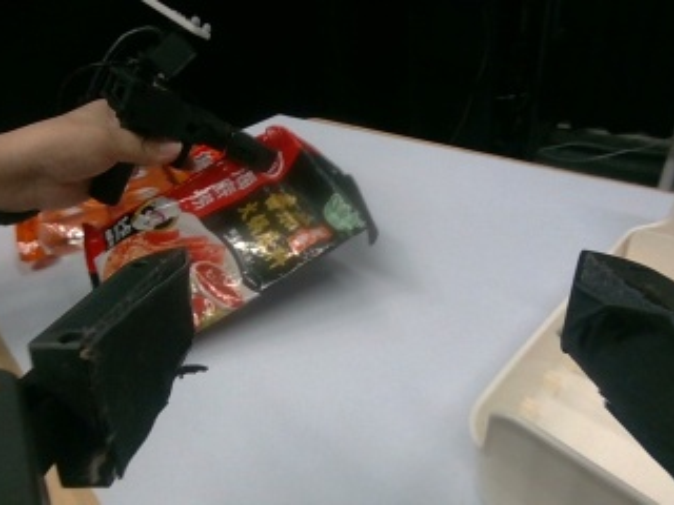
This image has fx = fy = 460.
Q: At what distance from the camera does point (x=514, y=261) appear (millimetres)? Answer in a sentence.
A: The camera sees point (x=514, y=261) at a depth of 374 millimetres.
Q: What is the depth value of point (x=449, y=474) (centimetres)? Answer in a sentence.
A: The estimated depth of point (x=449, y=474) from the camera is 23.5 centimetres.
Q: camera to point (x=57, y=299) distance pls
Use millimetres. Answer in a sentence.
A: Along the camera's viewing axis, point (x=57, y=299) is 399 millimetres out.
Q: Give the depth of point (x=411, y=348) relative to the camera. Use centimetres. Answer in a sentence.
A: The camera is separated from point (x=411, y=348) by 30.9 centimetres.
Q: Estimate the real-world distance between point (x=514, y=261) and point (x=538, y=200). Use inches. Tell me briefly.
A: Straight-line distance, point (x=514, y=261) to point (x=538, y=200): 4.3 inches.
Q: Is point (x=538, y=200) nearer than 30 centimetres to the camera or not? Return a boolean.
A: False
